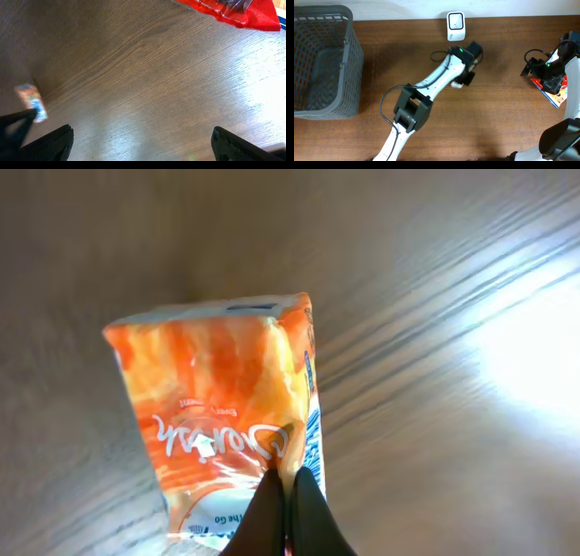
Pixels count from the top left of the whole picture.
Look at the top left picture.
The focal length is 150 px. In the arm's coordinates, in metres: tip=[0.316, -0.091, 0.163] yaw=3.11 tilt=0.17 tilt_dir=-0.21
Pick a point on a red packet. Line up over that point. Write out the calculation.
Red packet: pixel (232, 10)
Going straight down, the gripper lands at: (159, 62)
Gap right in the picture ~ 0.075 m
Gap up in the picture ~ 0.077 m
Picture right, in the arm's axes = (cos(yaw), sin(yaw)) = (cos(3.11), sin(3.11)) = (-1.000, 0.032)
Picture up, in the arm's axes = (-sin(yaw), cos(yaw)) = (-0.032, -1.000)
Move = gap right * picture right + gap up * picture up = 0.075 * (-1.000, 0.032) + 0.077 * (-0.032, -1.000) = (-0.077, -0.075) m
New position = tip + move = (0.316, -0.091) + (-0.077, -0.075) = (0.239, -0.166) m
Distance to move = sqrt((-0.077)**2 + (-0.075)**2) = 0.107 m
Lined up before the move (within 0.02 m)? 0.107 >= 0.02, so no
